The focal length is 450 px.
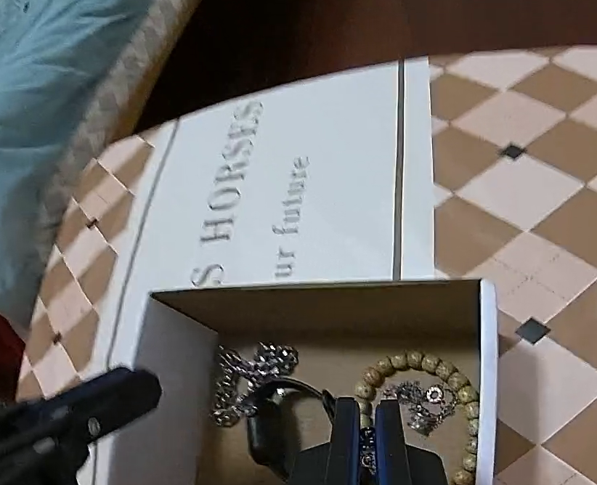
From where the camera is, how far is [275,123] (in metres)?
0.370

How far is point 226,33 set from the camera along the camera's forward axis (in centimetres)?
145.7

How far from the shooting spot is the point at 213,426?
0.260 metres

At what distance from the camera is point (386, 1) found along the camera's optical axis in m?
1.189

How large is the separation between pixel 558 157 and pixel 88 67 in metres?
0.610

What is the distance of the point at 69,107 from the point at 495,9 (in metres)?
1.038

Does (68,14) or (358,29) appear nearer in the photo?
(68,14)

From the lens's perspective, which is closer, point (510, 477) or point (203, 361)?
point (510, 477)

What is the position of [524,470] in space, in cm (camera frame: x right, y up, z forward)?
(10.7, -10.9, 17.6)

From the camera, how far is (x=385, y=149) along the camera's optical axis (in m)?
0.307

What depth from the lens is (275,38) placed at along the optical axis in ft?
4.278

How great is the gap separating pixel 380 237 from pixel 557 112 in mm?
154

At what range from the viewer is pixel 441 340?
0.222 m

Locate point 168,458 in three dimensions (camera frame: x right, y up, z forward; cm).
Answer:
(-7.9, -12.1, 23.1)

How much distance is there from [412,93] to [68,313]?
35.4 cm

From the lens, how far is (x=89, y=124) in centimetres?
58.3

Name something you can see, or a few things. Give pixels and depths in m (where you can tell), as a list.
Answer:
- checkered cloth [573, 255]: 0.215 m
- open cardboard box [152, 429]: 0.223 m
- silver chain [253, 378]
- wooden bead bracelet [428, 367]

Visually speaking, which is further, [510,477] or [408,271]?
[408,271]
